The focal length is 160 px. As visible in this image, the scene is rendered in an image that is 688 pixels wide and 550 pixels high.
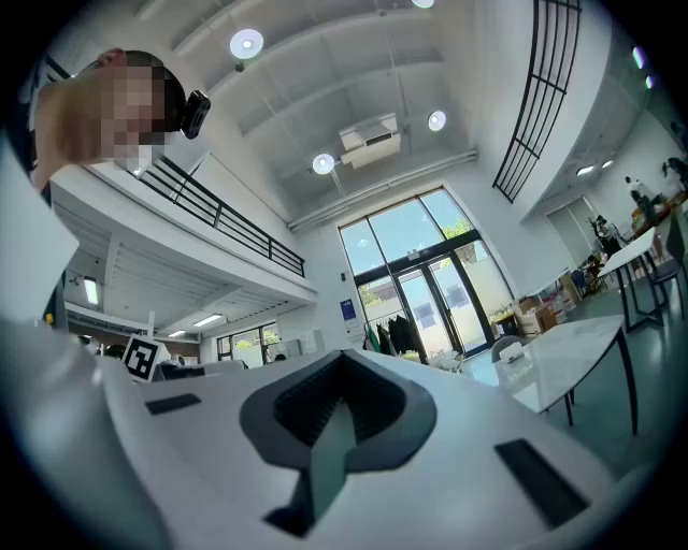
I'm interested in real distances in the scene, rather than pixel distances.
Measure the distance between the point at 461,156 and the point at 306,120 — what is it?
4.43 metres

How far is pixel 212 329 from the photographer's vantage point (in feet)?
16.18

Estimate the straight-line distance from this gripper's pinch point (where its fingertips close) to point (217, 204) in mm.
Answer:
3385

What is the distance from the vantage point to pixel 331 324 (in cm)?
369.2

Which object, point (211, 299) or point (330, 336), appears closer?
point (211, 299)

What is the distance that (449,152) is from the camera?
13.124ft

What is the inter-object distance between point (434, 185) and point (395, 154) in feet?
5.20

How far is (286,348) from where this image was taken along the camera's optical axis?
3434mm

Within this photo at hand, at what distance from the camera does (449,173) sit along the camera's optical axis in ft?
13.18

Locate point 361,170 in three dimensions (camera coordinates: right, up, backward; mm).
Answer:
(540, 3112, -4572)

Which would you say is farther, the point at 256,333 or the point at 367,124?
the point at 256,333

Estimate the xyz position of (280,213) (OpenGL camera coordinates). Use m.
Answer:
(-1.882, 1.655, -4.405)

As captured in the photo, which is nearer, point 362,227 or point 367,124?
point 367,124

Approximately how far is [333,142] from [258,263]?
12.600 ft

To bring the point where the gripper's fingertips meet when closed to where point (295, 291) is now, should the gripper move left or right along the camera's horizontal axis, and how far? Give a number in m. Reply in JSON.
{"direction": "left", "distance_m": 1.026}

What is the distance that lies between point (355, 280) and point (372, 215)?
2.12 metres

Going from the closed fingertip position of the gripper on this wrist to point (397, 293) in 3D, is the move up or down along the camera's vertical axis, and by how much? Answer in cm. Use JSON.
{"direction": "down", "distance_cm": 52.5}

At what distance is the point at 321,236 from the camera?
4718 millimetres

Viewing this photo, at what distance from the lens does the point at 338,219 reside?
15.434ft

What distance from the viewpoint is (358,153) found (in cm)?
354.3

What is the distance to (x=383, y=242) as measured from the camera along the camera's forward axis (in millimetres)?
4348

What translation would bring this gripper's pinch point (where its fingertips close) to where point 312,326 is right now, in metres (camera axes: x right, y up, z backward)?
(-0.789, -1.344, -3.735)

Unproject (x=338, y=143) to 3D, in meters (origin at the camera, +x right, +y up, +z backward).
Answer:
(-0.177, 3.530, -3.838)

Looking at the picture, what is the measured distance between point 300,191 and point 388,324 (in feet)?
15.22

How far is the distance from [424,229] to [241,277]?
4342mm
